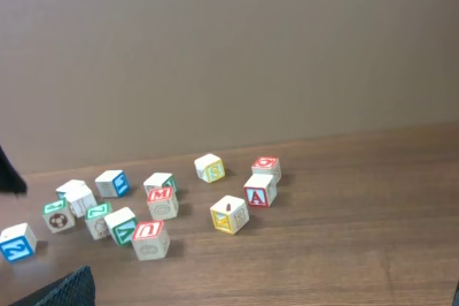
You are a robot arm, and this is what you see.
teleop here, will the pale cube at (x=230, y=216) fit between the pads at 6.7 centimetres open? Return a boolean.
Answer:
True
